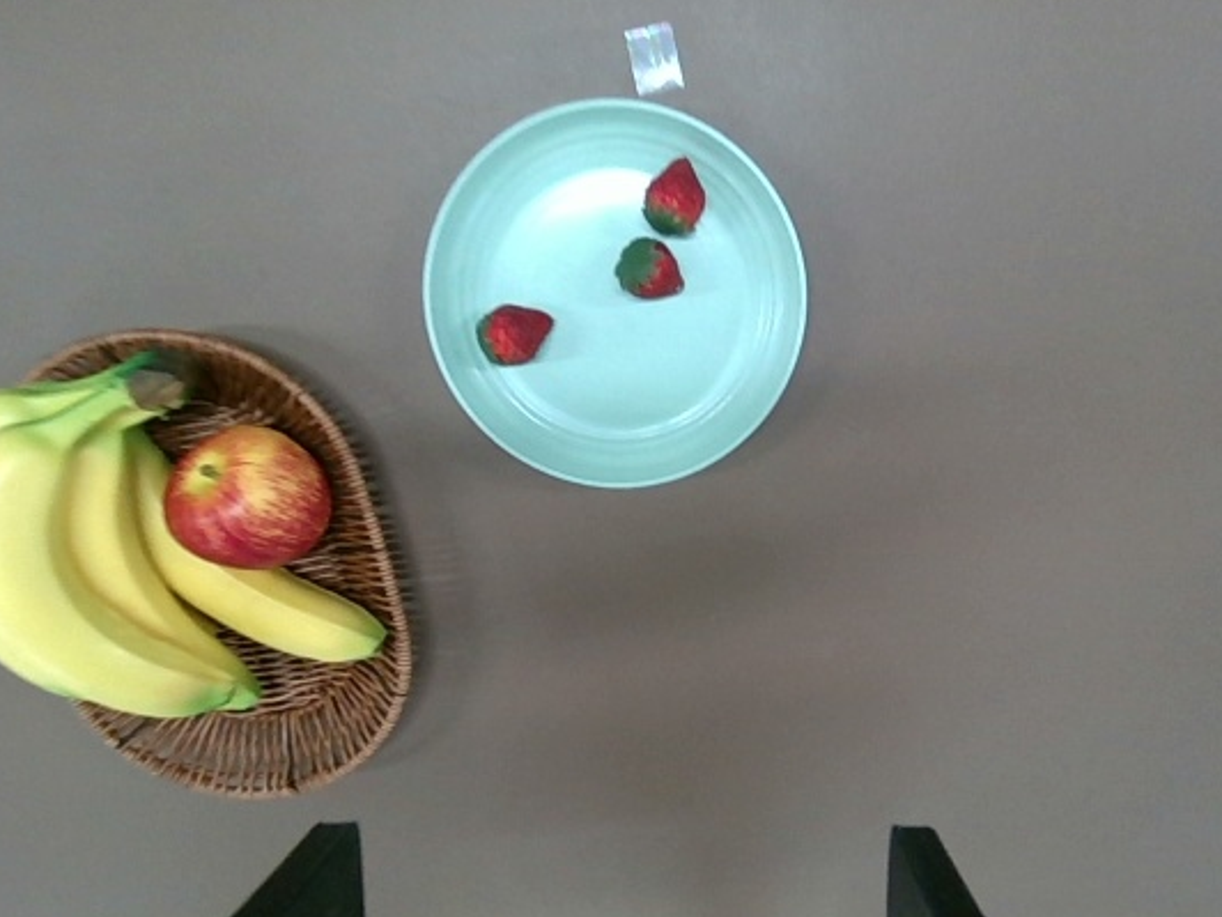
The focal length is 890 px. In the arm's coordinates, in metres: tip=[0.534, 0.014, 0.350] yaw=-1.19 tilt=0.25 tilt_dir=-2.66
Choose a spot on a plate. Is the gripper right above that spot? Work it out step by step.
Plate: at (639, 394)
Spot straight below the gripper: (648, 410)
Error right in the picture ~ -0.005 m
Error up in the picture ~ 0.009 m
Picture right, in the arm's axes = (cos(yaw), sin(yaw)) = (cos(-1.19), sin(-1.19)) = (0.372, -0.928)
Picture up, in the arm's axes = (-sin(yaw), cos(yaw)) = (0.928, 0.372)
Move = error right * picture right + error up * picture up = -0.005 * (0.372, -0.928) + 0.009 * (0.928, 0.372) = (0.006, 0.008) m
Goal = tip + move = (0.534, 0.014) + (0.006, 0.008) = (0.540, 0.022) m
Distance to move = sqrt(0.006**2 + 0.008**2) = 0.010 m
Lined up (within 0.02 m)? 0.010 < 0.02, so yes
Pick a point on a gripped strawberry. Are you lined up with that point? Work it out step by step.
Gripped strawberry: at (648, 274)
Spot straight below the gripper: (648, 410)
Error right in the picture ~ 0.002 m
Error up in the picture ~ 0.076 m
Picture right, in the arm's axes = (cos(yaw), sin(yaw)) = (cos(-1.19), sin(-1.19)) = (0.372, -0.928)
Picture up, in the arm's axes = (-sin(yaw), cos(yaw)) = (0.928, 0.372)
Move = error right * picture right + error up * picture up = 0.002 * (0.372, -0.928) + 0.076 * (0.928, 0.372) = (0.071, 0.026) m
Goal = tip + move = (0.534, 0.014) + (0.071, 0.026) = (0.605, 0.040) m
Distance to move = sqrt(0.071**2 + 0.026**2) = 0.076 m
Lined up (within 0.02 m)? 0.076 >= 0.02, so no
